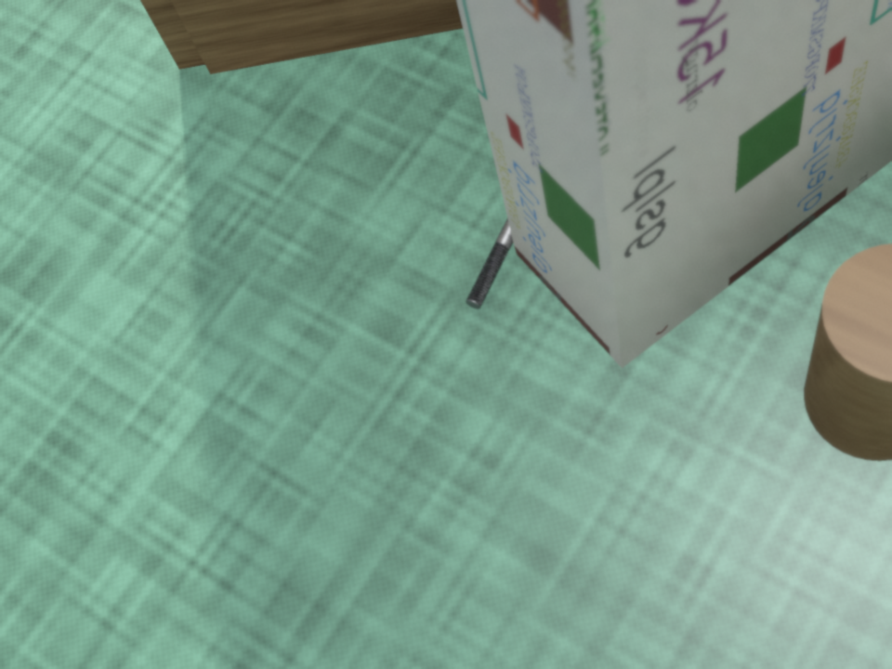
* **true distance the spot at pixel [842, 89] to the spot at pixel [726, 34]:** 2.2 inches
* **sensor-to-spot at pixel [842, 89] distance:** 10.1 inches
* **closer to viewer the spot at pixel [726, 34] vs the spot at pixel [746, 206]:** the spot at pixel [726, 34]
* **depth of the spot at pixel [733, 179]:** 10.1 inches
* **estimated depth of the spot at pixel [792, 593]:** 10.5 inches
